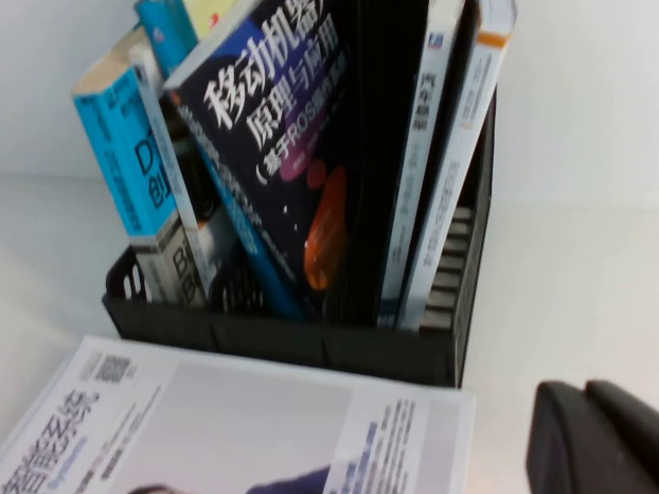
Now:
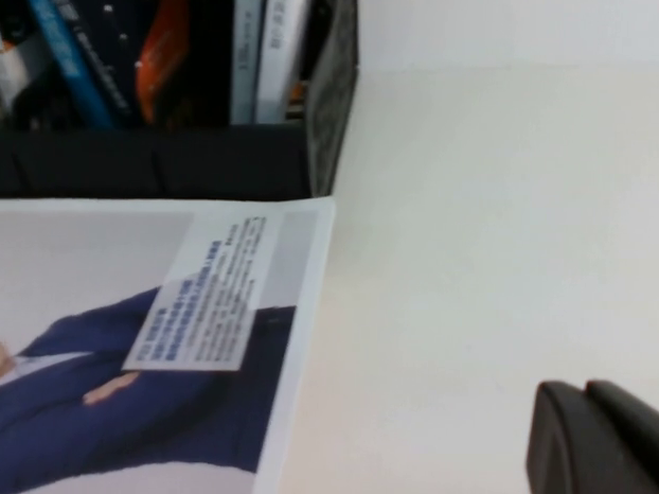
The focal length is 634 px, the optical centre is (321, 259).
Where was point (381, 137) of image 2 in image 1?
[509, 281]
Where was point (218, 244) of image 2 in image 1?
[375, 426]
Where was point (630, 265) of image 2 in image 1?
out of view
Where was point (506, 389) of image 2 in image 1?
out of view
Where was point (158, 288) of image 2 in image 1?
[328, 467]
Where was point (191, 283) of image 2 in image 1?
[355, 467]
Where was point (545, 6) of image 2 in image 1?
out of view
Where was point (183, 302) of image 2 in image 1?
[350, 487]
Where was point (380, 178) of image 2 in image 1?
[509, 332]
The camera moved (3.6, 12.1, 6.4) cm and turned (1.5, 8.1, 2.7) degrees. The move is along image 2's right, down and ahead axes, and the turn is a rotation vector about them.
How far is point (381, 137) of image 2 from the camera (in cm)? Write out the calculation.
Same point in image 1: (509, 281)
Lens distortion: small
Corrected for the turn = (509, 281) rotated by (-1.5, -8.1, -2.7) degrees = (416, 290)
Disparity in y = 290 - 137 = 153 px
Pixels from centre = 290 - 259 = 31 px
Depth = (focal length * move down - pixels from centre * move ahead) / disparity = (634 * 12.1 - 31 * 6.4) / 153 = (7671.4 - 198.4) / 153 = 7473 / 153 = 48.8 cm
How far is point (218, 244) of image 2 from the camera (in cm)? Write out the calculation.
Same point in image 1: (375, 426)
Lens distortion: small
Corrected for the turn = (375, 426) rotated by (-1.5, -8.1, -2.7) degrees = (294, 443)
Disparity in y = 443 - 244 = 199 px
Pixels from centre = 443 - 259 = 184 px
Depth = (focal length * move down - pixels from centre * move ahead) / disparity = (634 * 12.1 - 184 * 6.4) / 199 = (7671.4 - 1177.6) / 199 = 6493.8 / 199 = 32.6 cm
